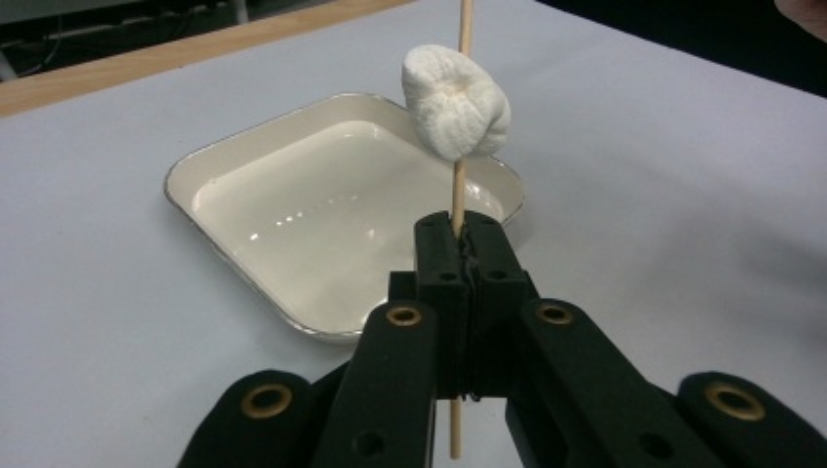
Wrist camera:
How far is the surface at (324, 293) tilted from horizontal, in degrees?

0°

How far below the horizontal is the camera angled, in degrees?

46°

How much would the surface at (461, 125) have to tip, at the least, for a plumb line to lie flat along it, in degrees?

27°

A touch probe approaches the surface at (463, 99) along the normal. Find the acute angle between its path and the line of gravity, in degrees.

40°

